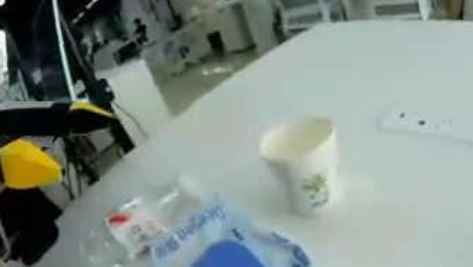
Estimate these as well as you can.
Can you estimate how wide the cream paper cup actually is in m? Just the number.
0.057
Along whichever side is longest, how long is the cream paper cup in m? Just the number.
0.092
